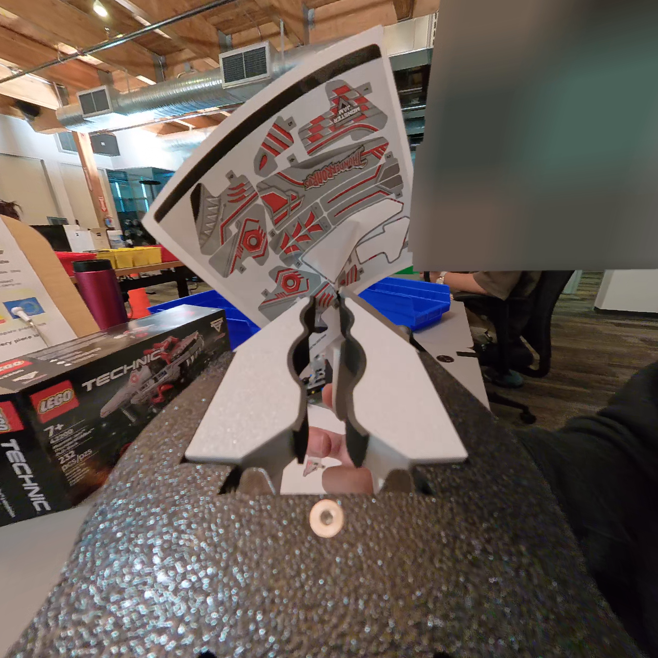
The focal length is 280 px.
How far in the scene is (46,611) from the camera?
0.145ft

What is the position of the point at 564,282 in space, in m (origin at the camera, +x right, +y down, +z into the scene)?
(0.888, -0.175, 1.042)

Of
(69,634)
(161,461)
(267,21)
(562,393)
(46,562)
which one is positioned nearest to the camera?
(69,634)

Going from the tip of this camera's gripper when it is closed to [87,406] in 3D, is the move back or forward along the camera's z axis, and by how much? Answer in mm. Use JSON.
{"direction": "forward", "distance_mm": 133}

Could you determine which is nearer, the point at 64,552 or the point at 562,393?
the point at 64,552

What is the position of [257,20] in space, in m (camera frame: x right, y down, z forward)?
(-0.912, -3.919, 3.506)

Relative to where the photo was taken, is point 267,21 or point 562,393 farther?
point 267,21

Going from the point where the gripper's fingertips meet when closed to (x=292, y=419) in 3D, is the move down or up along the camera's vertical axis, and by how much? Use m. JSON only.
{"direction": "down", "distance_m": 0.038}

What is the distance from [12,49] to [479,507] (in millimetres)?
6695

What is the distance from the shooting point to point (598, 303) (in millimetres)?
3289

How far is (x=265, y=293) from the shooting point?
0.478 feet

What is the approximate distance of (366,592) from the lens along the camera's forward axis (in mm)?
42

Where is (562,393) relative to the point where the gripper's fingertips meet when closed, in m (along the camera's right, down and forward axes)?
(1.471, 0.420, 1.589)

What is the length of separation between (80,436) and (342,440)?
10.87 inches

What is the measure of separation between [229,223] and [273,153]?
0.04 meters

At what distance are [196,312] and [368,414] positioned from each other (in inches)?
17.32

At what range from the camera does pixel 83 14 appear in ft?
11.02

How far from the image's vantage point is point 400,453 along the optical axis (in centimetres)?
6.5

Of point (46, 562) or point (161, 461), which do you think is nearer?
point (161, 461)

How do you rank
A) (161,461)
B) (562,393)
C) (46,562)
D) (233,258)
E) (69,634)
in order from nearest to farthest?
(69,634) < (161,461) < (233,258) < (46,562) < (562,393)

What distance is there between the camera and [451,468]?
0.205ft

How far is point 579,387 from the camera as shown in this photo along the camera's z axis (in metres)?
1.79

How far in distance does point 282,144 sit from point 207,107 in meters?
5.11

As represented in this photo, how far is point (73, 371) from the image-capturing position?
0.27 metres

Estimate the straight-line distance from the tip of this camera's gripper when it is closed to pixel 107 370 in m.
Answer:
0.29

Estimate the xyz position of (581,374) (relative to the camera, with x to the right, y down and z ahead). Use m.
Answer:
(1.789, 0.322, 1.959)

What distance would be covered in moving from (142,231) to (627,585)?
9.027ft
